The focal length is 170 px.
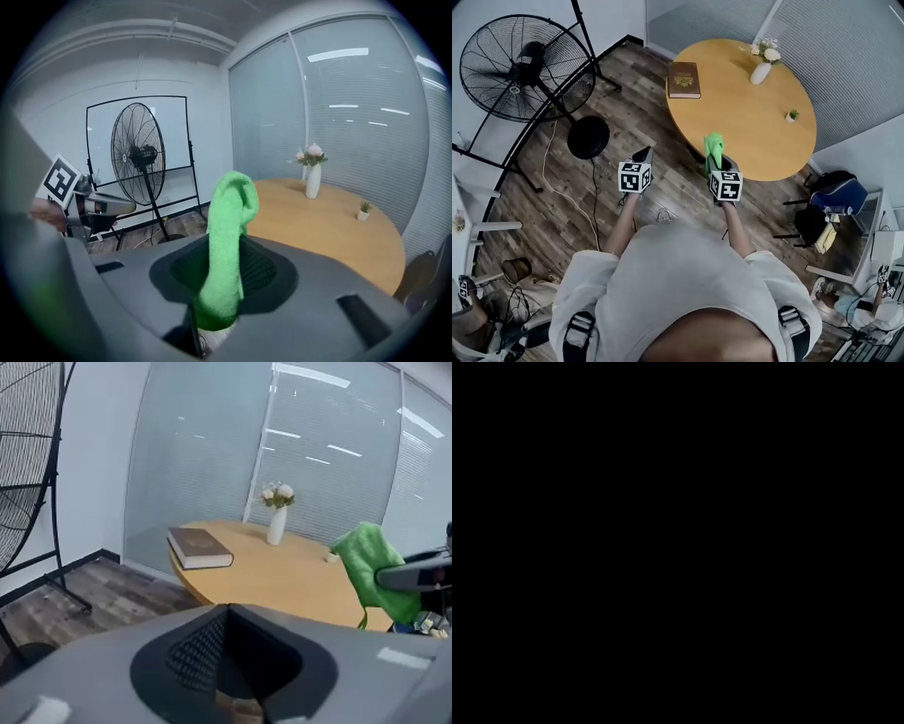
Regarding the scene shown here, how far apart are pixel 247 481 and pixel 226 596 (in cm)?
99.3

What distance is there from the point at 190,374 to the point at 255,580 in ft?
5.328

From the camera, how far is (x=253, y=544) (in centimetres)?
80.6

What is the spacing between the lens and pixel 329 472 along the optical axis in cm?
107.1

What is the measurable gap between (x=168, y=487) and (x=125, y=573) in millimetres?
916

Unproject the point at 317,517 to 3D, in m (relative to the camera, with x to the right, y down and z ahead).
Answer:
(0.688, -0.182, 1.186)

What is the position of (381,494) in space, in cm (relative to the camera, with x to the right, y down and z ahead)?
(123.4, -35.7, 103.1)

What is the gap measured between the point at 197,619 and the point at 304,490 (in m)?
1.280

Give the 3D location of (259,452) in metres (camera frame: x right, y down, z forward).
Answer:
(0.242, -0.648, 1.117)

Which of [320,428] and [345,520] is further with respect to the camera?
[345,520]

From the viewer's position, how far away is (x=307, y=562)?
0.720 meters

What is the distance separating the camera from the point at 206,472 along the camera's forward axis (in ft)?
4.044

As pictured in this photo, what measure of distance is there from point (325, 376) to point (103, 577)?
252.2cm

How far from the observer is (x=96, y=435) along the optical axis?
109.0 cm

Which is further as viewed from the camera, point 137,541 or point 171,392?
point 137,541

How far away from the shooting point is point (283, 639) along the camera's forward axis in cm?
7.0

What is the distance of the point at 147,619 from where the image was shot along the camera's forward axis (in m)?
1.126

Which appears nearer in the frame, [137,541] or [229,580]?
[229,580]

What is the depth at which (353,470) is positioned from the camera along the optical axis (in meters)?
1.029

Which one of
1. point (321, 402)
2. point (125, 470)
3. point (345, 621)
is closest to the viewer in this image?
point (345, 621)

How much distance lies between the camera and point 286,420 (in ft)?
3.323

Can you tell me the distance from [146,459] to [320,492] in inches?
56.73

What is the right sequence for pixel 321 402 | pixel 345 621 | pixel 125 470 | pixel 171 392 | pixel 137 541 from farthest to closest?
pixel 137 541 → pixel 125 470 → pixel 171 392 → pixel 321 402 → pixel 345 621
